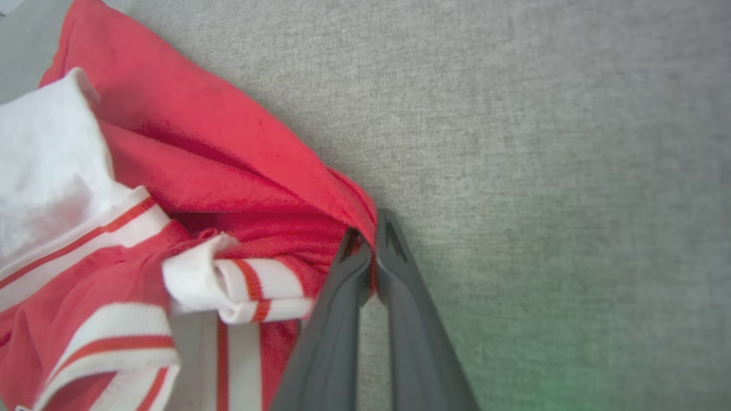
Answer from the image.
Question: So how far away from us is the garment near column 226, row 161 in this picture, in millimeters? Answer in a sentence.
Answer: As far as I can tell, the garment near column 226, row 161 is 116 millimetres from the camera.

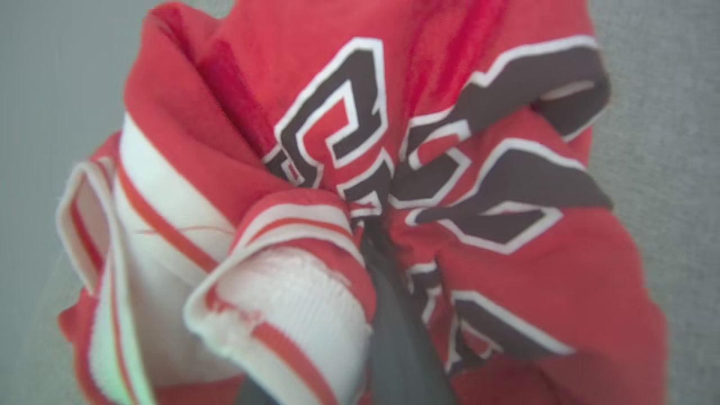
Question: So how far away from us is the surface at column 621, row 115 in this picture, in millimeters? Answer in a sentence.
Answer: As far as I can tell, the surface at column 621, row 115 is 111 millimetres from the camera.

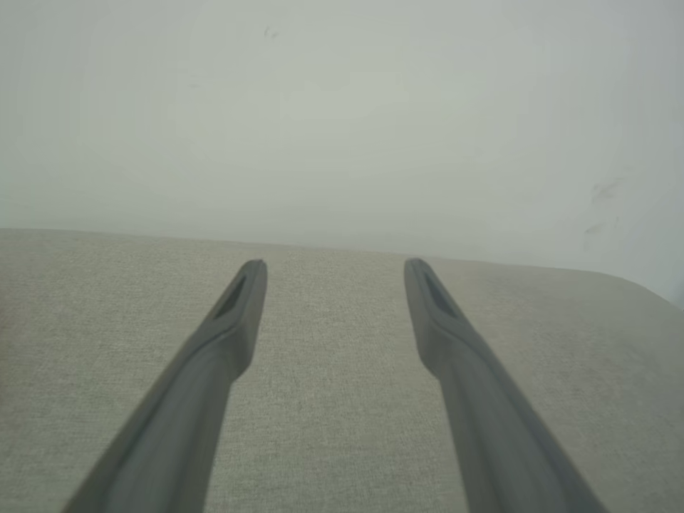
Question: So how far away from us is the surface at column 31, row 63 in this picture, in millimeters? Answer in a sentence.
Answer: As far as I can tell, the surface at column 31, row 63 is 467 millimetres from the camera.

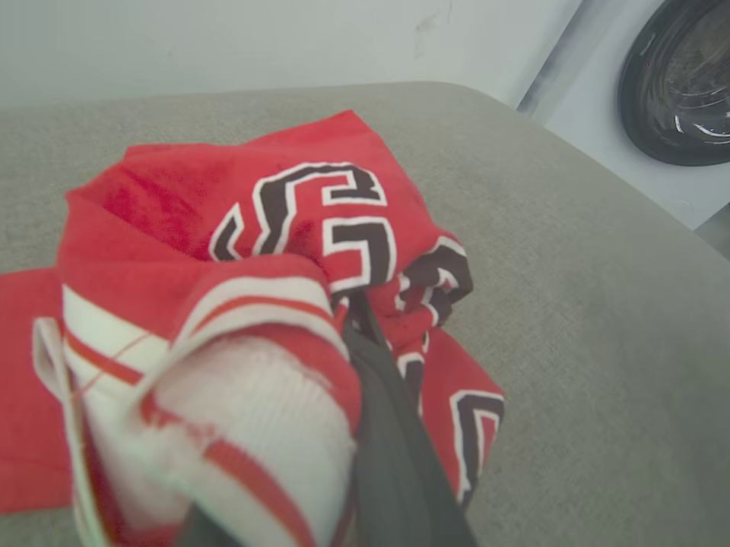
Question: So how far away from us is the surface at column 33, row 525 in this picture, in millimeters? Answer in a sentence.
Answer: As far as I can tell, the surface at column 33, row 525 is 98 millimetres from the camera.

